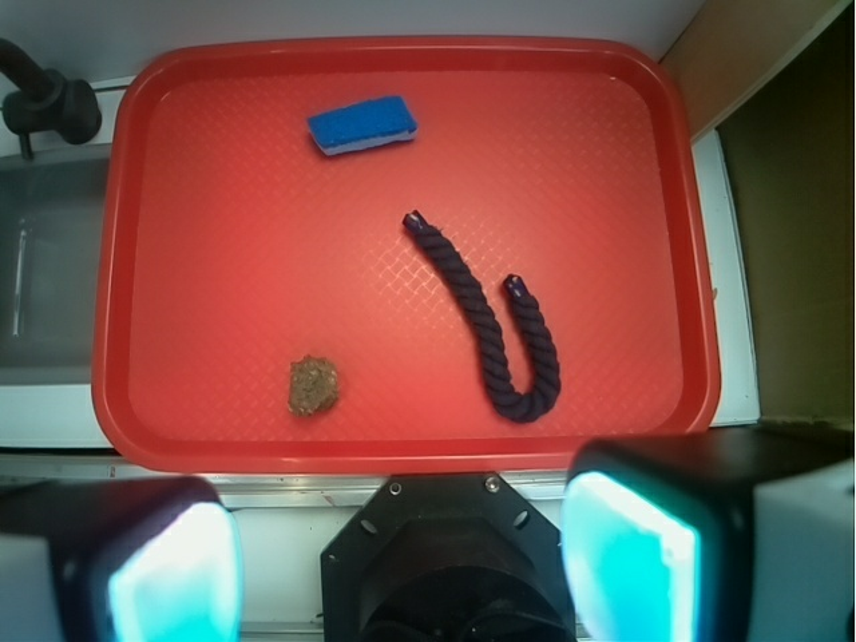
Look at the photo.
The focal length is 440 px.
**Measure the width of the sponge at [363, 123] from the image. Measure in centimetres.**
Somewhere near 3.3 cm.

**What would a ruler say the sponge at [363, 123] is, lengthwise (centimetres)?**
close to 7.2 cm

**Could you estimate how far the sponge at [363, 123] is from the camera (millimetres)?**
About 306 mm.

